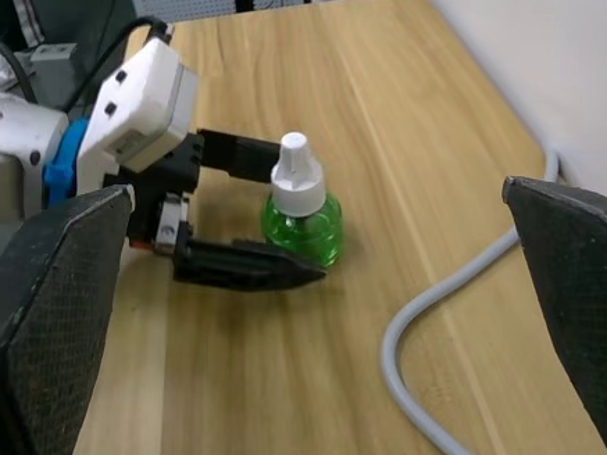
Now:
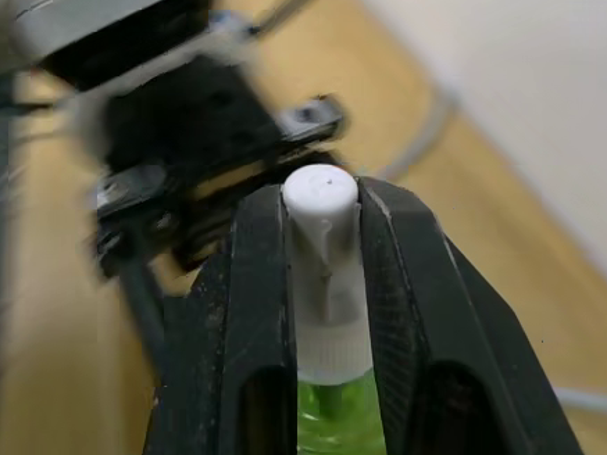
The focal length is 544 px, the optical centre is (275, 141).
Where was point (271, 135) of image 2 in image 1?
moved
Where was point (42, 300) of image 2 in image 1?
hidden
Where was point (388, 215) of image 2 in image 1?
on the gripper
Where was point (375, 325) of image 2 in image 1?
on the gripper
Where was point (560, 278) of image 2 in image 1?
out of view
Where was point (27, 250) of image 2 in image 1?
hidden
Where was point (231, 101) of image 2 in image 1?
moved
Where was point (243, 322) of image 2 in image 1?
on the gripper
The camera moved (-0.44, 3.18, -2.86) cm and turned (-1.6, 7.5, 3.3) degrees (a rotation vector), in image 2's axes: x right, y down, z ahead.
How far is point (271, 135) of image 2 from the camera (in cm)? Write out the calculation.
Match in image 1: it moved, so can't triangulate
Depth by eye ≈ 14.4 cm
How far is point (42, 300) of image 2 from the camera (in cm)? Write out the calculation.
Match in image 1: hidden, so can't triangulate
Depth by eye ≈ 27.5 cm
